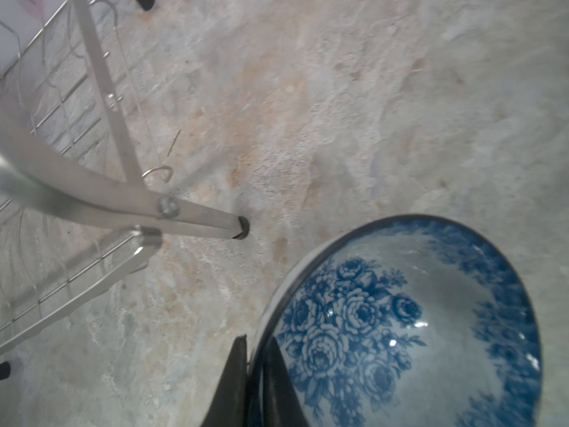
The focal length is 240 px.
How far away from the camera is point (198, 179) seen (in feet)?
0.60

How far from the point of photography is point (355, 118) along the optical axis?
160 millimetres

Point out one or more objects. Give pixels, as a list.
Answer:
- blue-white floral bowl (394, 325)

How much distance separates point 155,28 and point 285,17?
5.02 inches

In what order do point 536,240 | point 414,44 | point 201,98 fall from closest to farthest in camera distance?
point 536,240 → point 414,44 → point 201,98

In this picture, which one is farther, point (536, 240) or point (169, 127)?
point (169, 127)

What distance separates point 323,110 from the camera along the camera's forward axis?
166mm

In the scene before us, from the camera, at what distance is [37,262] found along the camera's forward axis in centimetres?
22.4

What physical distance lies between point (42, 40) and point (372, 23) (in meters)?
0.36

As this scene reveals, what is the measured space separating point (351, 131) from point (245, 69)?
0.309 ft

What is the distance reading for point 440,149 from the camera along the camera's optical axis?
0.15m

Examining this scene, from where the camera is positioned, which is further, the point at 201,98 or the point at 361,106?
the point at 201,98

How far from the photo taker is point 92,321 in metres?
0.20

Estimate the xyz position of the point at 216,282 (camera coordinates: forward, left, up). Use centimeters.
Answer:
(17.3, 5.1, -4.8)

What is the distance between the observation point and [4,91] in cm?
26.9

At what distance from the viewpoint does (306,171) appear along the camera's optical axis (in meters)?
0.17

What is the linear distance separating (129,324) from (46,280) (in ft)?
0.40

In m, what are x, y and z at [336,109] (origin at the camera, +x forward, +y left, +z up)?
(0.164, -0.033, 0.065)
